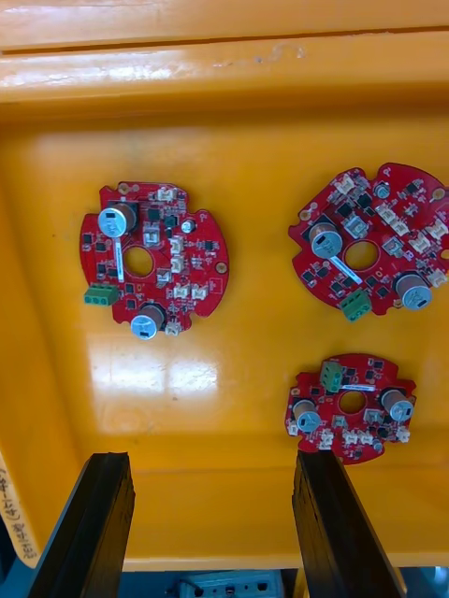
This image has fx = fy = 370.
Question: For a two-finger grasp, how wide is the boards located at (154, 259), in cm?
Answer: Close to 9.0 cm.

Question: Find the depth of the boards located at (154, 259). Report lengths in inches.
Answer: It's about 8.5 in away.

